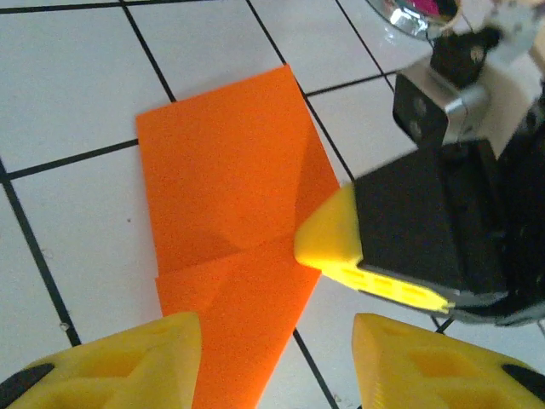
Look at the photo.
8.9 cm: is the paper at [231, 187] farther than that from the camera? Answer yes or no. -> yes
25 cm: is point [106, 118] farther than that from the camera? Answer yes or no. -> no
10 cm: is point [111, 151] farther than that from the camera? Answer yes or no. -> yes
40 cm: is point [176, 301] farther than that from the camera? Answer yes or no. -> no
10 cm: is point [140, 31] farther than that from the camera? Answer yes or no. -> yes
